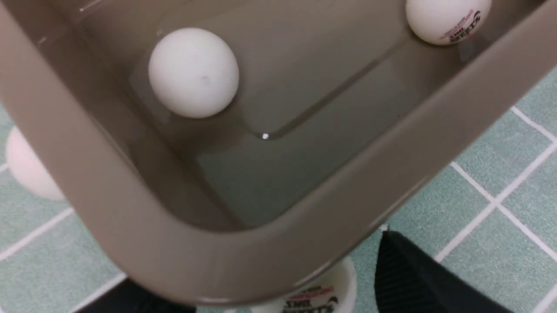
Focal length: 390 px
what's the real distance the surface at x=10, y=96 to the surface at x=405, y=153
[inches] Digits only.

4.3

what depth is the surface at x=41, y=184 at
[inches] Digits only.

6.2

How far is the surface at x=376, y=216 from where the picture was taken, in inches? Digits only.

3.5

